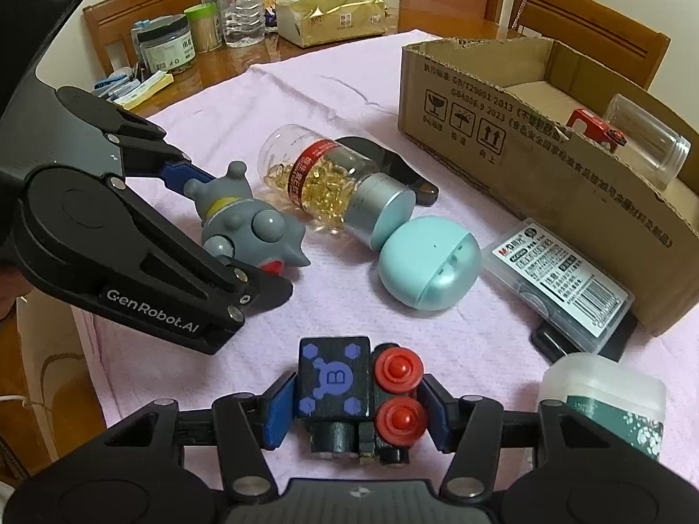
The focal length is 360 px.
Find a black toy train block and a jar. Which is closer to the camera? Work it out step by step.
Black toy train block: at (356, 404), depth ≈ 12.2 cm
Jar: at (324, 177), depth ≈ 18.8 cm
Depths: 12.2 < 18.8
Closer to the camera: black toy train block
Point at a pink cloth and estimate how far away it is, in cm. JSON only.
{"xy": [337, 92], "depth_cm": 31.8}
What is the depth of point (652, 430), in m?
0.110
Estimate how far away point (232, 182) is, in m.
0.184
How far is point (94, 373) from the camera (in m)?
0.162
